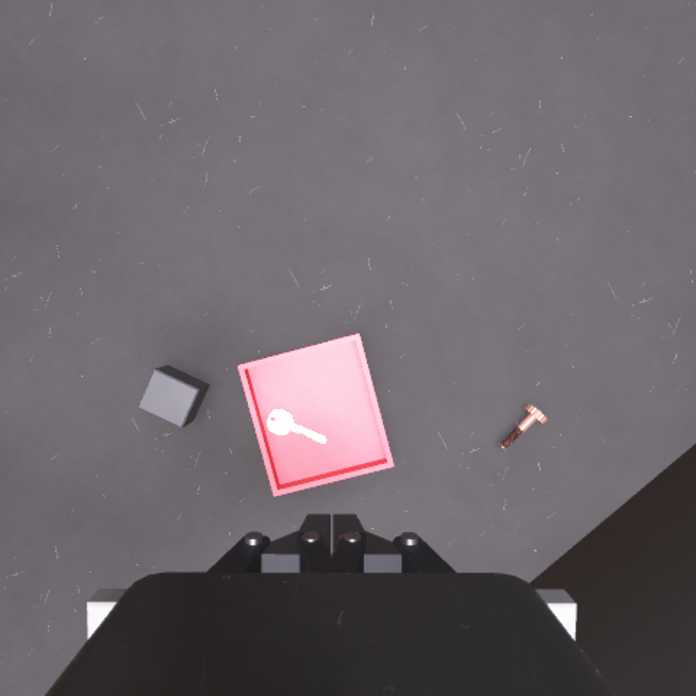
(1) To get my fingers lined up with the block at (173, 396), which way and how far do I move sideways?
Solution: Left: 0.13 meters
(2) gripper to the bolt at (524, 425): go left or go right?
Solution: Right
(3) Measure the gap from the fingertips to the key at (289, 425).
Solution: About 0.26 meters
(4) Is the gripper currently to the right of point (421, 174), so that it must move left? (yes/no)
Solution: No
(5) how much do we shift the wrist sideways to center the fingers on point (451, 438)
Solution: Right: 0.11 meters
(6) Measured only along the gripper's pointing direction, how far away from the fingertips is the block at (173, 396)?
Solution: About 0.24 meters
